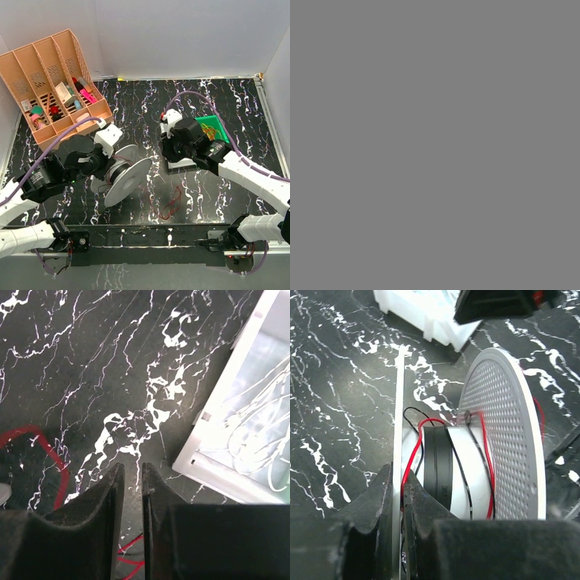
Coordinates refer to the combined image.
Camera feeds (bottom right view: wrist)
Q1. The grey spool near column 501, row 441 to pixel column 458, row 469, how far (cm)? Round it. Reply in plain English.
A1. The grey spool near column 501, row 441 and pixel column 458, row 469 sit about 3 cm from each other.

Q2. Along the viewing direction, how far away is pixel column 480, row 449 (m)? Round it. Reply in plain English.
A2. Looking through the camera, pixel column 480, row 449 is about 0.18 m away.

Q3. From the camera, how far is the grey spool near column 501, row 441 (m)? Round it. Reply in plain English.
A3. The grey spool near column 501, row 441 has a depth from the camera of 0.16 m.

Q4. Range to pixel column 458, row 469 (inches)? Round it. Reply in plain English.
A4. From the lens, pixel column 458, row 469 is about 7 in away.

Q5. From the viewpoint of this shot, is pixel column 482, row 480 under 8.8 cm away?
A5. No

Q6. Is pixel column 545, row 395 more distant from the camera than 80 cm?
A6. No

